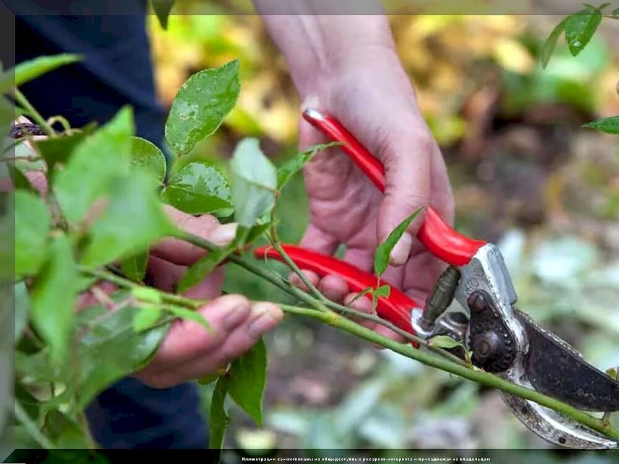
Query: Kindly provide the distance between the metal spring seen at column 441, row 296 and the red handle seen at column 375, row 171. [cm] Digits only.
Result: 7.8
Query: Looking at the metal spring, how wide is it, in cm? Digits only.
Result: 1.0
Query: How far from the camera would you say the pruning shears is, in cm? Digits only.
Result: 68.2
